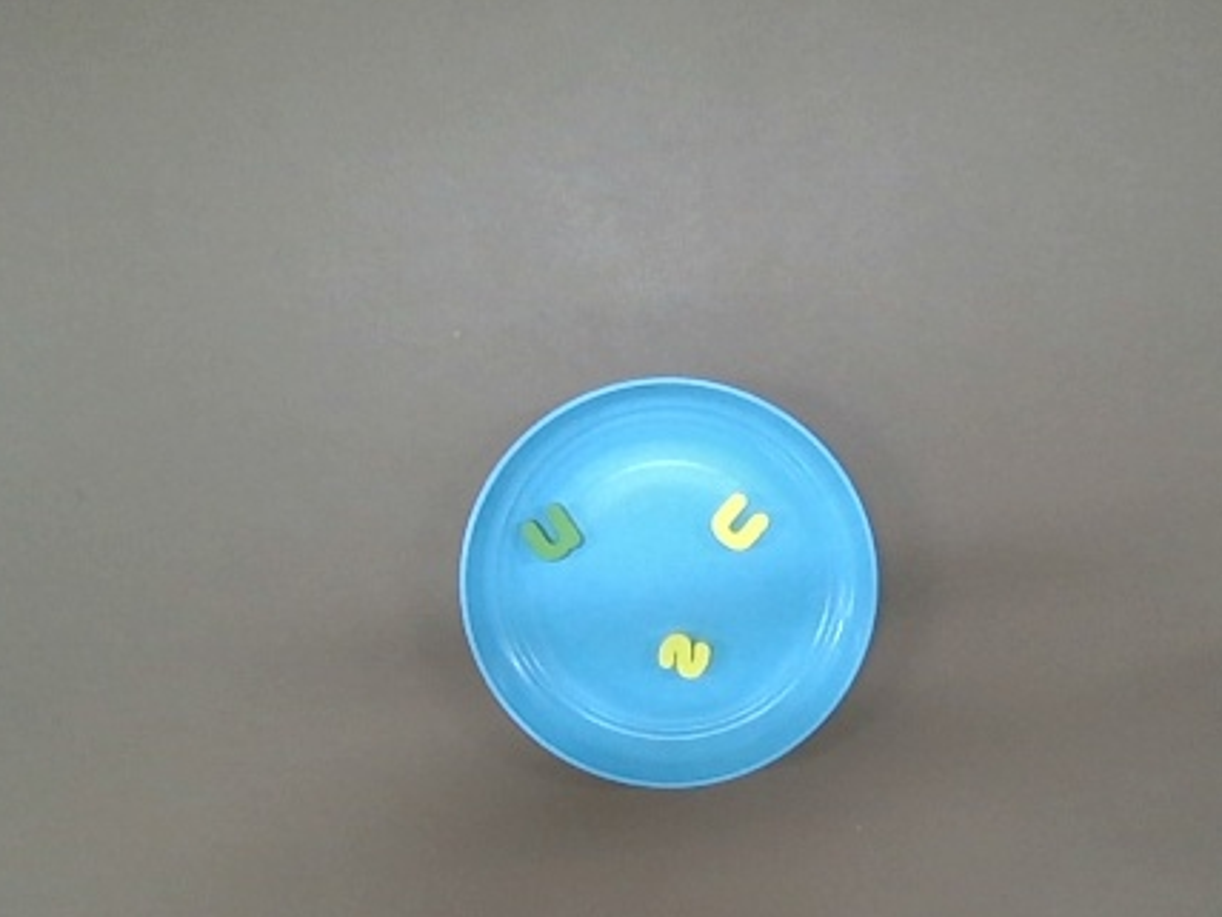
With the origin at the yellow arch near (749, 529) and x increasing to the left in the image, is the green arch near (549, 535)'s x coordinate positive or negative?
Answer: positive
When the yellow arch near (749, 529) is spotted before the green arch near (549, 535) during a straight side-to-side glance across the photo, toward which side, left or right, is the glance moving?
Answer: left
